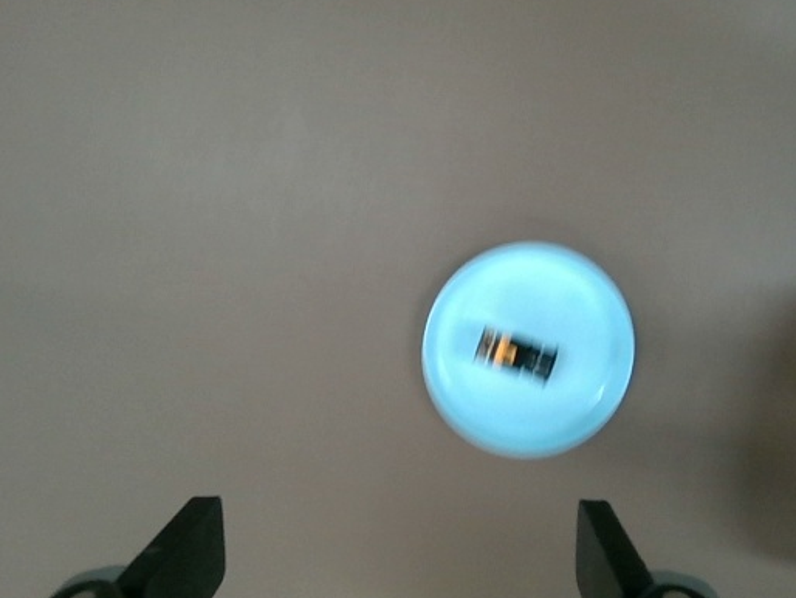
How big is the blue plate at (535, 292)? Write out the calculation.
Actual size ≈ 19.4 cm
Opposite edges: (528, 242), (528, 457)
Apparent size = 457 - 242 = 215 px
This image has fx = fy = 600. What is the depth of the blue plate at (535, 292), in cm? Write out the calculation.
Distance = focal length · actual size / apparent size = 600 · 19.4 / 215 = 54.1 cm
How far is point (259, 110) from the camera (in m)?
0.54
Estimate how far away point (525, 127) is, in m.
0.53
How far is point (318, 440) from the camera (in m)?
0.57
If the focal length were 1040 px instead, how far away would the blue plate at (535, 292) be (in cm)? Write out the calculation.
Distance = focal length · actual size / apparent size = 1040 · 19.4 / 215 = 93.8 cm
